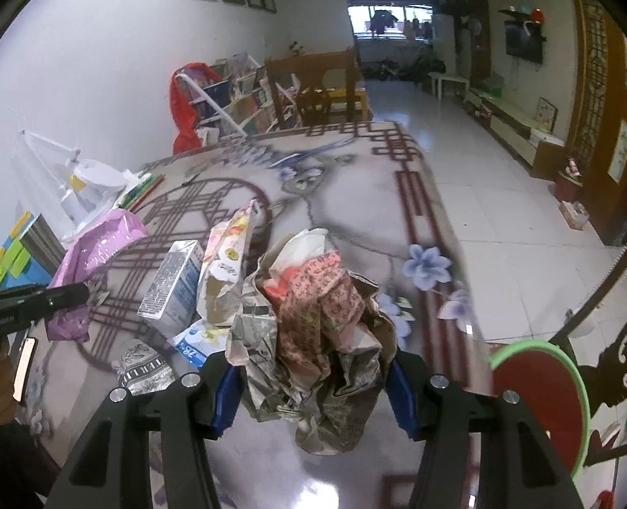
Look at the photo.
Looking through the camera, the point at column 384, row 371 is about 8.8 centimetres away.
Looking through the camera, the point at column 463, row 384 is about 17.5 centimetres away.
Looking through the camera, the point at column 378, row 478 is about 13.7 centimetres away.
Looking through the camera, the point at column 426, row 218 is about 32.3 centimetres away.
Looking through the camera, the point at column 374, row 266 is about 28.2 centimetres away.
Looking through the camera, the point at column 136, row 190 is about 53.1 centimetres away.
